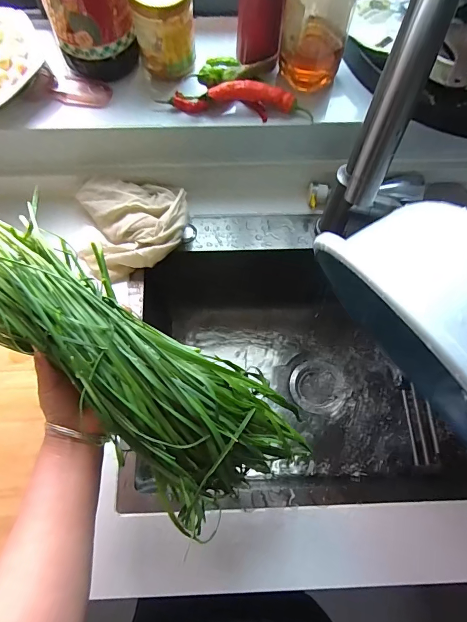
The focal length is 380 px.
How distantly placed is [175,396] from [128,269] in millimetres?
339

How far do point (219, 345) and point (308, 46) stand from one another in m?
0.49

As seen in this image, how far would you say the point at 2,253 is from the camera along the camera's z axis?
0.32 m

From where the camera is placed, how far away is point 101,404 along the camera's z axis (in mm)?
299

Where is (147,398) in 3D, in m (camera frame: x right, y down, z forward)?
(-0.071, 0.073, 0.307)

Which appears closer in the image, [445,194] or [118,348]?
[118,348]

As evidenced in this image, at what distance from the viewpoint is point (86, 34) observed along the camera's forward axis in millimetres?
537

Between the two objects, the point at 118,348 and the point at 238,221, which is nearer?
the point at 118,348

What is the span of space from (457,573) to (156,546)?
359 millimetres

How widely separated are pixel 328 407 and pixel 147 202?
1.605ft

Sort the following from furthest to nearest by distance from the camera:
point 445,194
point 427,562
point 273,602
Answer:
point 445,194, point 273,602, point 427,562

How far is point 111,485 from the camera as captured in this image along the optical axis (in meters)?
0.47

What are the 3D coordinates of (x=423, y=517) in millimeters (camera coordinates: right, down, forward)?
(236, 258, 452)

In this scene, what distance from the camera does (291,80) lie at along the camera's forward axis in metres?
0.60

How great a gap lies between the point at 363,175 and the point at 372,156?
0.01 m

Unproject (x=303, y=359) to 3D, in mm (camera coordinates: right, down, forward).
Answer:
(141, 101, 765)

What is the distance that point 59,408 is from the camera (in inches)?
14.00

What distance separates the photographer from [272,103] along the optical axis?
0.57m

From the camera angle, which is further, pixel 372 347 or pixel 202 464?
pixel 372 347

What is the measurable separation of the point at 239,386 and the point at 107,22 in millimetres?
515

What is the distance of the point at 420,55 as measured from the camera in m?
0.25

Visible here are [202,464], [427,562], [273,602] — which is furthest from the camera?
[273,602]

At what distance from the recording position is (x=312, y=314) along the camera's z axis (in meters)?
0.78
